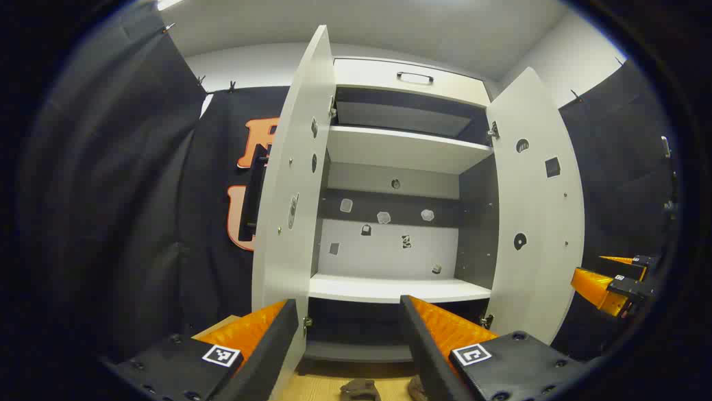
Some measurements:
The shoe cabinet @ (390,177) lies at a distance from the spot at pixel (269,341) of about 77.6 cm.
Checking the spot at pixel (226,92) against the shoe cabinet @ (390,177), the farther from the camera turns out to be the spot at pixel (226,92).
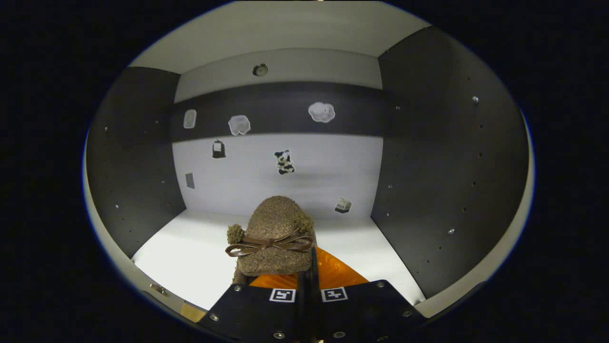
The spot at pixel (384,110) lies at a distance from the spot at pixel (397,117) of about 5.1 cm.
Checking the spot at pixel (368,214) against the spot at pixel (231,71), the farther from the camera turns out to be the spot at pixel (368,214).
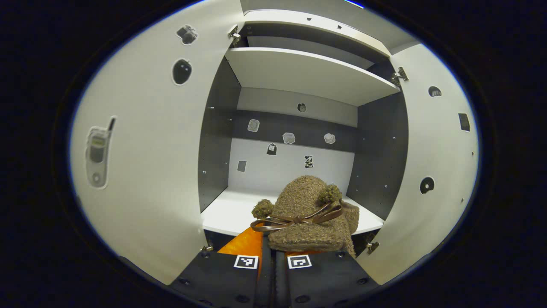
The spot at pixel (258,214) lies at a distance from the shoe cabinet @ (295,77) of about 43.1 cm.
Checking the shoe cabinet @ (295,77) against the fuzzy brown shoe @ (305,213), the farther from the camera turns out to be the shoe cabinet.
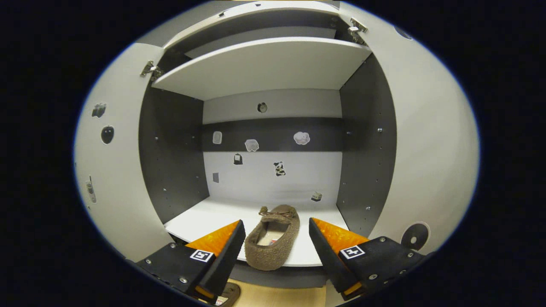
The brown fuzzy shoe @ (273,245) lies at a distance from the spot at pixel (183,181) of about 37.7 cm.
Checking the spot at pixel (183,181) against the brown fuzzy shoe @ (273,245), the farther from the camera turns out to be the spot at pixel (183,181).
